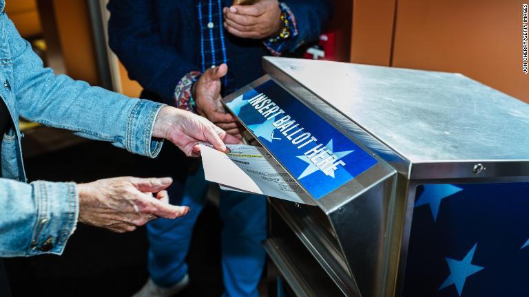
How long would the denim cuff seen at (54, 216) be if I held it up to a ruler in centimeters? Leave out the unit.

11

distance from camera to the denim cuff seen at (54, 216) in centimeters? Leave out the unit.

114

